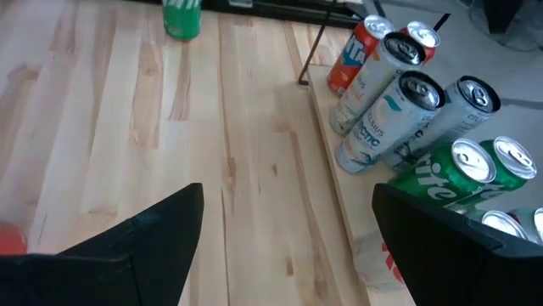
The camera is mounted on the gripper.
Q: The silver-white can seen at (396, 56): how far in front of the fingers, along the direction the hand points? Roughly is fine.
A: 23 cm forward.
Q: As seen by the hand camera, should the hand move up or down to line up on the red soda can seen at (376, 26)?
A: Should be up.
Q: wrist cam says up or down from the tool axis for the silver-white can seen at (396, 56)?
A: The gripper should go up.
Q: What forward advance puts the fingertips level with the red soda can seen at (376, 26)? Roughly is fine.
A: 33 cm or so.
Q: From the tips of the fingers, how far forward along the approach axis is the green Sprite can seen at (450, 174)? Roughly is fine.
A: 17 cm along the approach axis.
